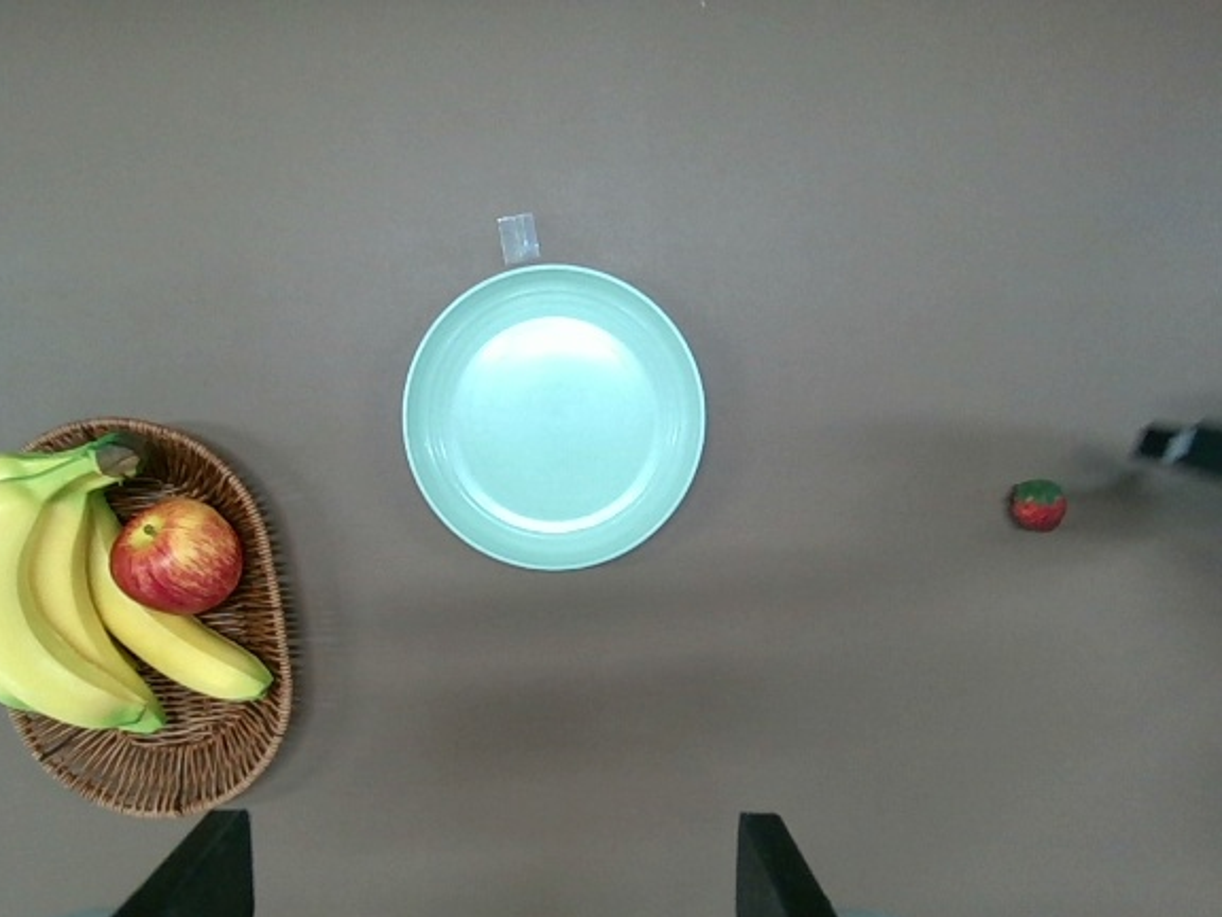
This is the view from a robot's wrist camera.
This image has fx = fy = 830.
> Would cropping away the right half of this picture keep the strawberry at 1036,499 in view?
No
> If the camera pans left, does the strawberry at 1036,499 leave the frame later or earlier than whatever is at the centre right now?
Earlier
